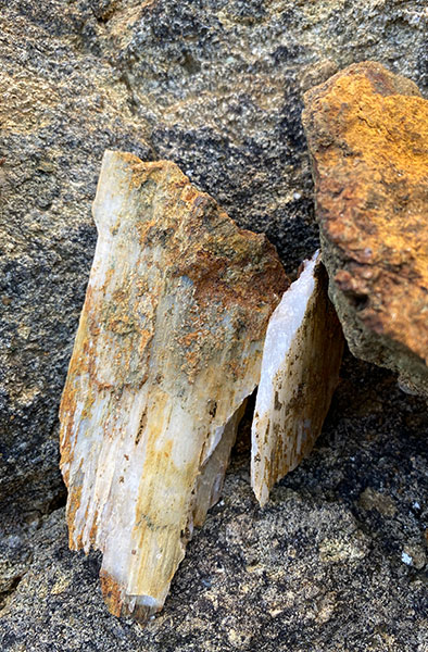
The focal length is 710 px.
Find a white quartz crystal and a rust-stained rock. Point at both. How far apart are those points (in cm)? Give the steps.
White quartz crystal: at (294, 378), depth ≈ 17.5 cm
Rust-stained rock: at (158, 373), depth ≈ 17.3 cm
Offset in the image plane ≈ 3.4 cm
Depth offset = 17.5 - 17.3 = 0.2 cm
Total distance = √(offset in the image plane² + depth offset²) = √(3.4² + 0.2²) = 3.4 cm
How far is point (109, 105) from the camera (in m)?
0.195
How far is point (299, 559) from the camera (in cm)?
17.4
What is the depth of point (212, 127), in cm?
19.3
